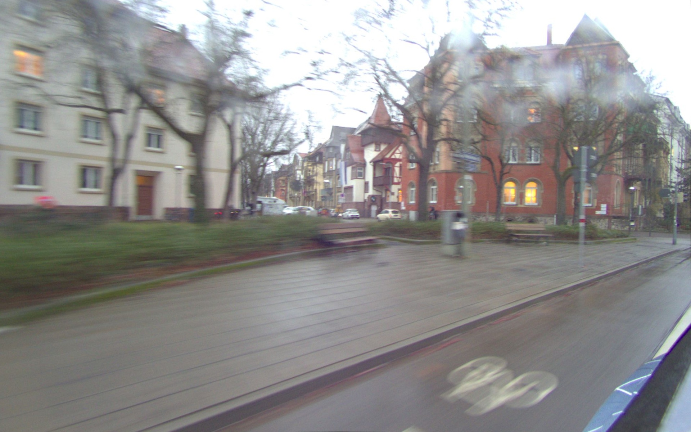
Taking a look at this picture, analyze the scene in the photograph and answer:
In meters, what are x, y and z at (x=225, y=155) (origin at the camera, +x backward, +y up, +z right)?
(-28.66, 4.33, -9.25)

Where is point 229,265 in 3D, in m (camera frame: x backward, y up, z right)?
(-6.82, -0.99, -2.12)

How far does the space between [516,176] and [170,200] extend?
31.4 meters

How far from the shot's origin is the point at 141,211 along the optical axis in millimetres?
25394

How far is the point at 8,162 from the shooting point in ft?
63.1

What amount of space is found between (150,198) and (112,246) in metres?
22.6

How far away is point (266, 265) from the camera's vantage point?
24.5 ft

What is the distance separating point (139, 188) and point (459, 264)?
942 inches

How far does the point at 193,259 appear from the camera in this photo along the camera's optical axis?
631 cm

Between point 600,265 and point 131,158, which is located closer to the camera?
point 600,265

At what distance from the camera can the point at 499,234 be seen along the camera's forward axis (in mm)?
15758

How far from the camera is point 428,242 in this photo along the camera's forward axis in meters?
13.2

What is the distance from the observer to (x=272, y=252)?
329 inches

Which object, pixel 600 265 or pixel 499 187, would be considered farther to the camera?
pixel 499 187

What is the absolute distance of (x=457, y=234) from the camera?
33.5 feet

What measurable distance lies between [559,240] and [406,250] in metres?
9.12

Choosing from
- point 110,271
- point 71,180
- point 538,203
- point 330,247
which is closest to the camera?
point 110,271

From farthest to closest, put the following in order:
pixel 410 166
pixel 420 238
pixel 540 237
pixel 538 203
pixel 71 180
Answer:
pixel 410 166 > pixel 538 203 > pixel 71 180 > pixel 540 237 > pixel 420 238

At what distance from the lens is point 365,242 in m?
11.4

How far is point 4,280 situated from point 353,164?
5833 centimetres

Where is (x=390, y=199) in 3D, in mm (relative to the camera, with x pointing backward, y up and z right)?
(-55264, 1888, 7707)

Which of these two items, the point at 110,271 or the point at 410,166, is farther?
the point at 410,166

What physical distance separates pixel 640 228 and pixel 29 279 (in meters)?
41.5
